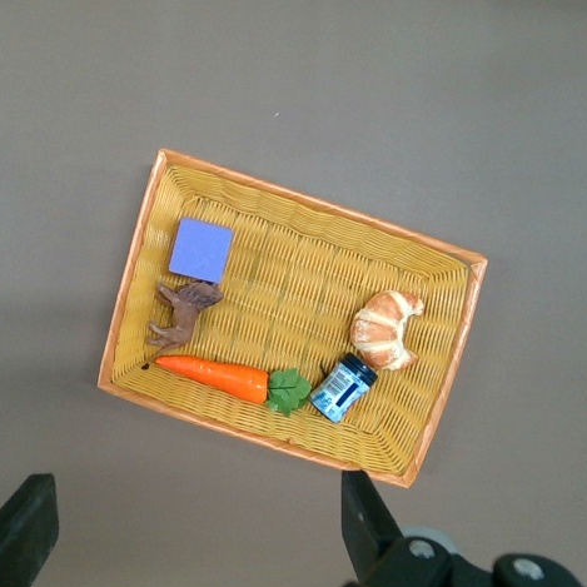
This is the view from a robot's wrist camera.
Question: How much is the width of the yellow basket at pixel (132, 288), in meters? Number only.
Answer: 0.388

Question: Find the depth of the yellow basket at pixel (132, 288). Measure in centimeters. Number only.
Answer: 53.9

